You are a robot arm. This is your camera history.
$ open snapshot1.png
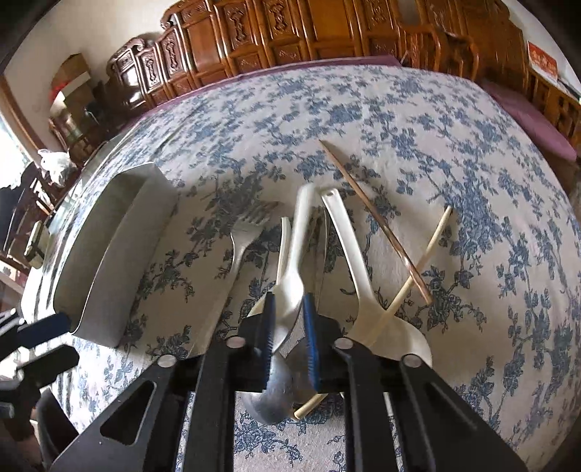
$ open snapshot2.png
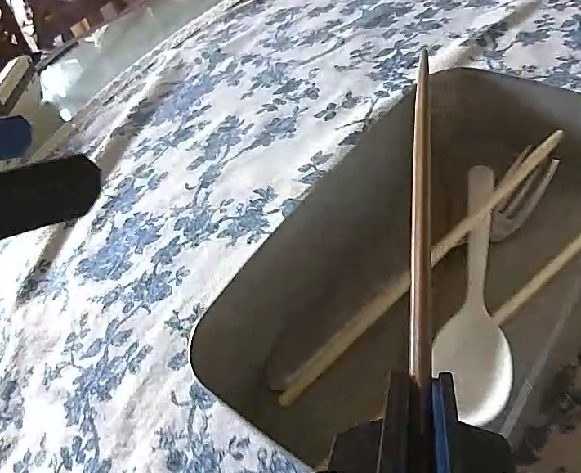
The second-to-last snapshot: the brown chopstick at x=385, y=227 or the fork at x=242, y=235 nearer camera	The brown chopstick.
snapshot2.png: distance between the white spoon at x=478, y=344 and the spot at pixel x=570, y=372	4 centimetres.
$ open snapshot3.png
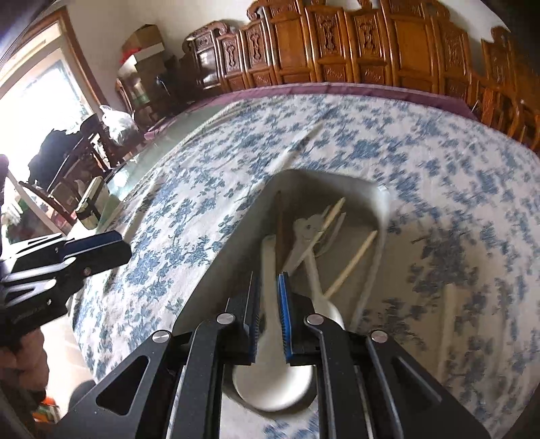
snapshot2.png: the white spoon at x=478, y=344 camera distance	19 centimetres.
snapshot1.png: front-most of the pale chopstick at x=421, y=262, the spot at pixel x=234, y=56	The pale chopstick at x=421, y=262.
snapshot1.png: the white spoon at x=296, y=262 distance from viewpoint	15 centimetres.
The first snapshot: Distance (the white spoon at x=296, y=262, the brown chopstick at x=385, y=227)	7 centimetres.
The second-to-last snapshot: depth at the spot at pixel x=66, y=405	26 centimetres.
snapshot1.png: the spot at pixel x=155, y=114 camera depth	54 centimetres.
